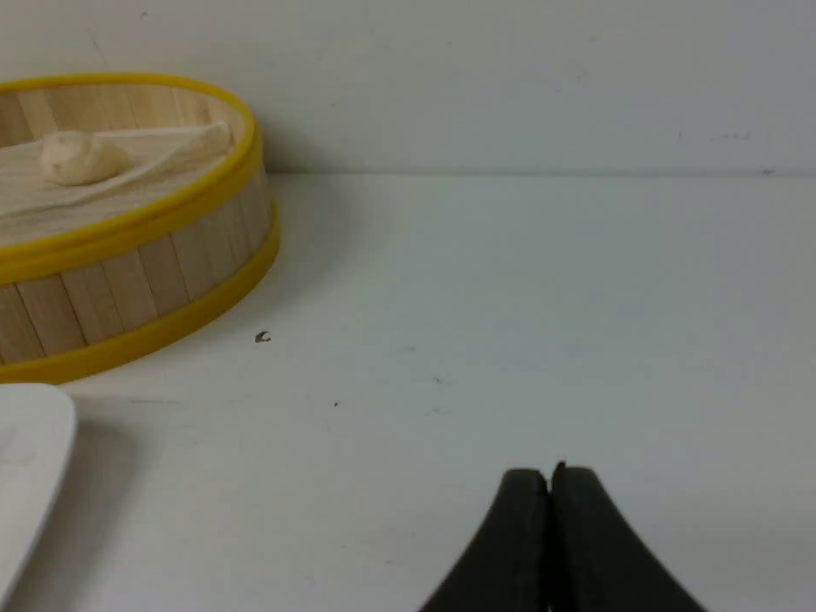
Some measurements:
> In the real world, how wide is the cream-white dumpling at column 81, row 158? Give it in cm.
About 3.4 centimetres
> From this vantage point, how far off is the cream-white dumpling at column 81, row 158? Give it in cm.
About 50.1 centimetres
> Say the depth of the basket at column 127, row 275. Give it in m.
About 0.382 metres
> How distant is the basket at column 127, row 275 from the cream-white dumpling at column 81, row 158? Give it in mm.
About 169 millimetres
